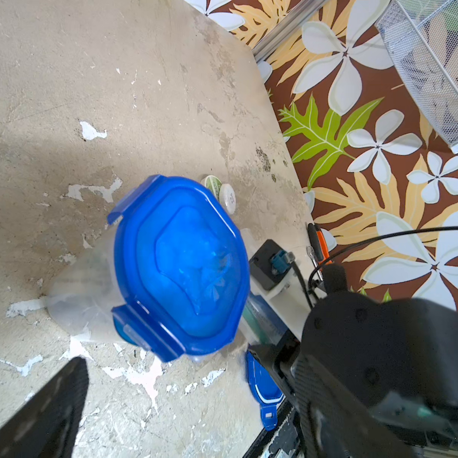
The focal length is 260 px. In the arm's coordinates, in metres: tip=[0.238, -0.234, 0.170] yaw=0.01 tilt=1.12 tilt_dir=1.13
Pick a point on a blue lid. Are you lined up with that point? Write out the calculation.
Blue lid: pixel (181, 263)
Where the gripper would land if lowered vertically: (166, 371)
Error right in the image ≈ 0.000 m
Error up in the image ≈ 0.043 m
Image right, in the arm's axes = (cos(yaw), sin(yaw)) = (cos(0.01), sin(0.01)) = (1.000, 0.010)
Image up, in the arm's axes = (-sin(yaw), cos(yaw)) = (-0.010, 1.000)
Move = error right × image right + error up × image up = 0.000 × (1.000, 0.010) + 0.043 × (-0.010, 1.000) = (0.000, 0.043) m
Target = tip + move = (0.238, -0.234) + (0.000, 0.043) = (0.238, -0.191) m
Length of the move = √(0.000² + 0.043²) = 0.043 m
Lined up (within 0.02 m)? 0.043 ≥ 0.02, so no
